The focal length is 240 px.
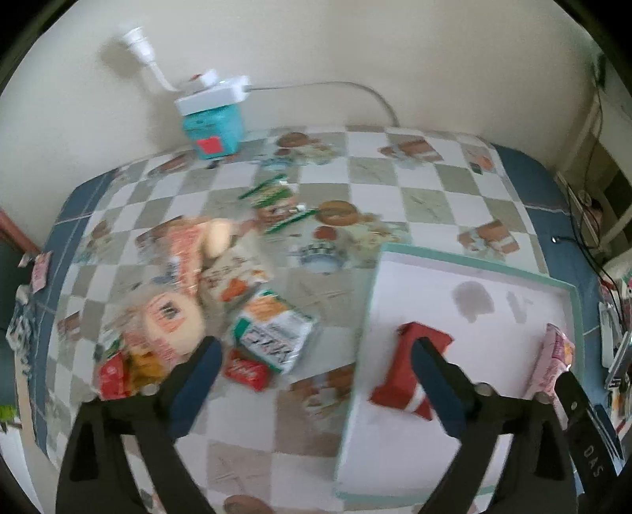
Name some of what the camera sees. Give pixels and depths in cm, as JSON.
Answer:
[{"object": "green-and-white pack", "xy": [277, 336], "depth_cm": 19.5}, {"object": "tabletop", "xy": [415, 198], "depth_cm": 28.3}, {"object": "red pack", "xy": [397, 373], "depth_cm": 17.1}]

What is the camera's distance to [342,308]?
9.00 inches

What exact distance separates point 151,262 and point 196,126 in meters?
0.21

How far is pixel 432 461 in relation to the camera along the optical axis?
0.497ft

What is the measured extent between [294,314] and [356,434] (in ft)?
0.40

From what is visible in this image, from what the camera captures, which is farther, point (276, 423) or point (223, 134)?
point (223, 134)

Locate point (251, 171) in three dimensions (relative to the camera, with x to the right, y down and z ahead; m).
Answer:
(-0.094, -0.147, 0.328)

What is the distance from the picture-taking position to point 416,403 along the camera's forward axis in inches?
6.33

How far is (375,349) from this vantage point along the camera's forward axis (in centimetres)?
20.5

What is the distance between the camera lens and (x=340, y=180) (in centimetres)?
30.5

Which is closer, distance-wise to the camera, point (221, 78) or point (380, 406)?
point (380, 406)

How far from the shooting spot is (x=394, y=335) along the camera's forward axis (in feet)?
0.69

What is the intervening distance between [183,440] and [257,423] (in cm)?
8.8

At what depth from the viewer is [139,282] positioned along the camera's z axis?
259 mm

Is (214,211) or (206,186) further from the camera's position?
(206,186)

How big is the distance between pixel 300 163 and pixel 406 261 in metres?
0.21

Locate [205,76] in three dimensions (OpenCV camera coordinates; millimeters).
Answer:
(-155, -277, 235)

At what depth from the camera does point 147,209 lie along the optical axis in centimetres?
31.8
